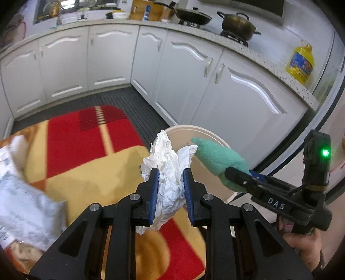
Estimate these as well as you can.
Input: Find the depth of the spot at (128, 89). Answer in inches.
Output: 50.4 inches
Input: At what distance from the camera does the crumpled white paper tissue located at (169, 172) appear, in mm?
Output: 117 millimeters
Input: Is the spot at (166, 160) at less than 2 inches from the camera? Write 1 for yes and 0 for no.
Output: 0
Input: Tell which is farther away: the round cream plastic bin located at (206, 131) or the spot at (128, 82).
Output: the spot at (128, 82)
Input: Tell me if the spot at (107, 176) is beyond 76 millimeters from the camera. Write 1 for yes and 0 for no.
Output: 1
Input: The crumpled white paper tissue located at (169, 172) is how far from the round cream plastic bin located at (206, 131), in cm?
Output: 33.9 centimeters
